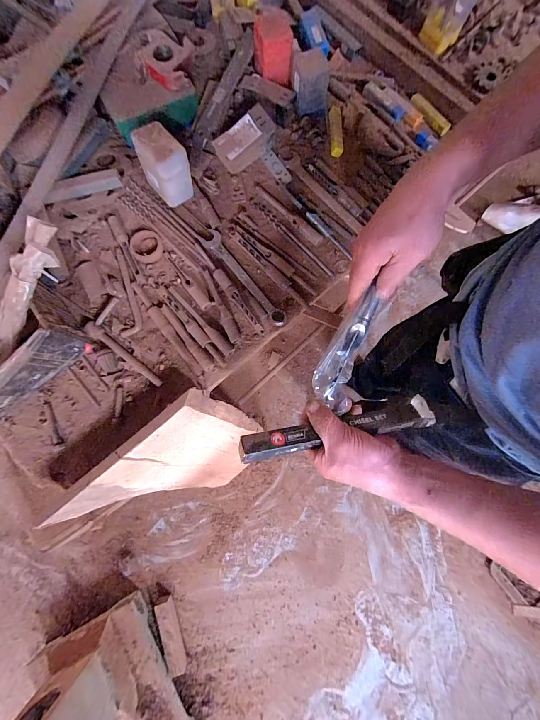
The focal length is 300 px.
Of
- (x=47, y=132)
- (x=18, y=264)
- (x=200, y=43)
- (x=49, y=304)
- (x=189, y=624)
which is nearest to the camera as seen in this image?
(x=18, y=264)

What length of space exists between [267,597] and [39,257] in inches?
49.94

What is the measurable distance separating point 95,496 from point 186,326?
294mm

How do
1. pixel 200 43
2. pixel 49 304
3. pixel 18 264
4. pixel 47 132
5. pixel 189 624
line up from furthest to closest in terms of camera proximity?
1. pixel 189 624
2. pixel 200 43
3. pixel 47 132
4. pixel 49 304
5. pixel 18 264

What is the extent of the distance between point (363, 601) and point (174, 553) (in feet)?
2.340

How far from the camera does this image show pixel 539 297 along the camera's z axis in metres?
0.257

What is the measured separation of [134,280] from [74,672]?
3.818 ft

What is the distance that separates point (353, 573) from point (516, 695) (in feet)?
2.170

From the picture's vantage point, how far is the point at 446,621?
1078 mm

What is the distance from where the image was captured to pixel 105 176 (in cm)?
51.8

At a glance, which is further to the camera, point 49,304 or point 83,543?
point 83,543

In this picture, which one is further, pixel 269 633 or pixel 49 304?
pixel 269 633

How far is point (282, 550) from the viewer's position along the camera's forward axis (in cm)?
113.1

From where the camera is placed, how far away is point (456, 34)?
0.535 meters

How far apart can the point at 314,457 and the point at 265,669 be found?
47.54 inches

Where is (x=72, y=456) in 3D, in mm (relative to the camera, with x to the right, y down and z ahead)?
(-307, 150, 470)

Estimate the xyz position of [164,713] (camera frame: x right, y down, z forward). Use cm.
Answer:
(-33.6, 111.8, 95.6)

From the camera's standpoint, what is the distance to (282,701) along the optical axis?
1.041m

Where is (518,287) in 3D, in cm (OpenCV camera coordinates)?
(23.6, -6.9, 28.7)

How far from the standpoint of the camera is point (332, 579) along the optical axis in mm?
1116

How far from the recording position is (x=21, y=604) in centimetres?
107.9

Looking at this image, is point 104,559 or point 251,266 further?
point 104,559

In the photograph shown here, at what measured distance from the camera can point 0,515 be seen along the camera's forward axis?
3.706ft
